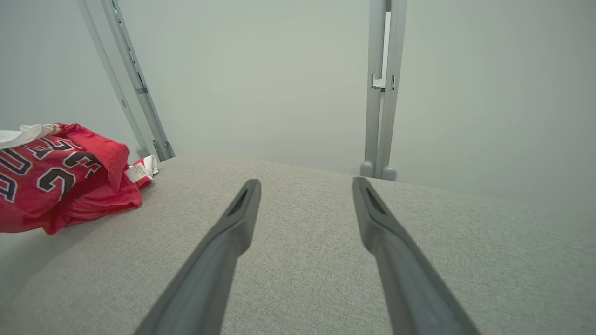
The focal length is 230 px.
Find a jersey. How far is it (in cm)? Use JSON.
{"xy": [60, 177], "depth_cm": 32.5}
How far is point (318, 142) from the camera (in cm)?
78.7
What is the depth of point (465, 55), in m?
0.49
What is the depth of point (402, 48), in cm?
54.4
